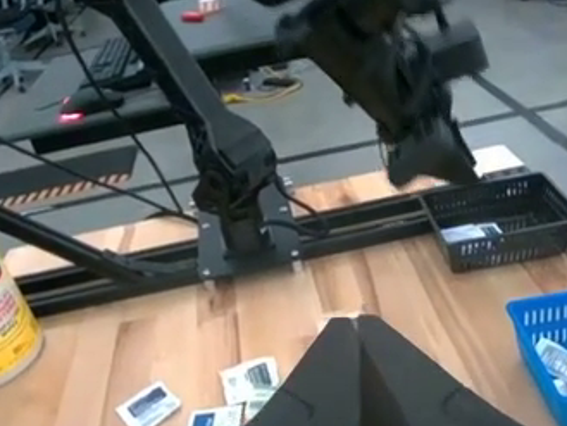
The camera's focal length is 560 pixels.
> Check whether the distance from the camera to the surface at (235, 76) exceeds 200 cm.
Nope
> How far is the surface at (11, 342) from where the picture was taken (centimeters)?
57.7 cm
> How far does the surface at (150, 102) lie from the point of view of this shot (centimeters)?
109.8 cm
